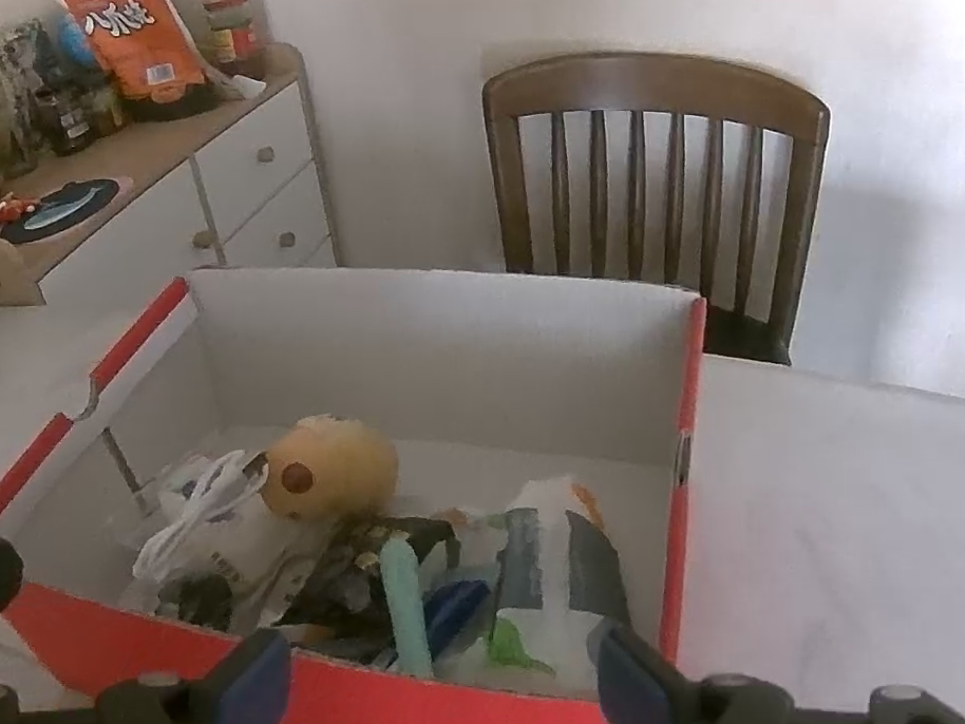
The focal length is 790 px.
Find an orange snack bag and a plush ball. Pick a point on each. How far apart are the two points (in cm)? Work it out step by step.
Orange snack bag: pixel (115, 0), depth ~ 80.8 cm
Plush ball: pixel (333, 467), depth ~ 34.2 cm
Offset across the image ~ 69.7 cm
Depth offset = 80.8 - 34.2 = 46.6 cm
Distance = sqrt(offset across the image**2 + depth offset**2) = sqrt(69.7**2 + 46.6**2) = 83.8 cm
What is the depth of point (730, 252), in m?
1.02
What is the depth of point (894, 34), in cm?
76.8
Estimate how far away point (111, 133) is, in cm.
94.7
